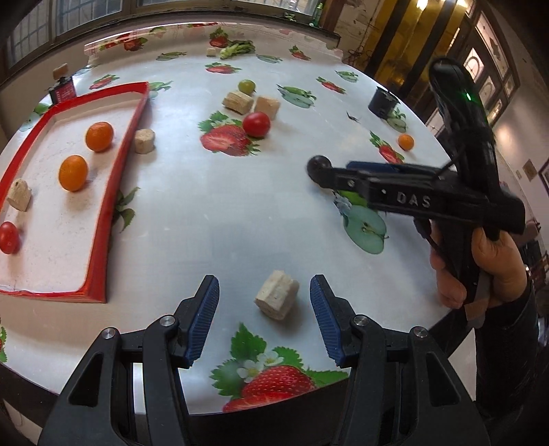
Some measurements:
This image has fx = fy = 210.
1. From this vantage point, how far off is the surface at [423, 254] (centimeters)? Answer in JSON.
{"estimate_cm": 20.2}
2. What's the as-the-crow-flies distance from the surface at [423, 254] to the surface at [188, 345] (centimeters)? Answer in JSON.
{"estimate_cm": 26.1}
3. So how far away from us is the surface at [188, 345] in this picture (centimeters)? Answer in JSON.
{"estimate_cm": 6.7}
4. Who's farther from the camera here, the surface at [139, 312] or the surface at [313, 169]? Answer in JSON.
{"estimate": "surface at [313, 169]"}
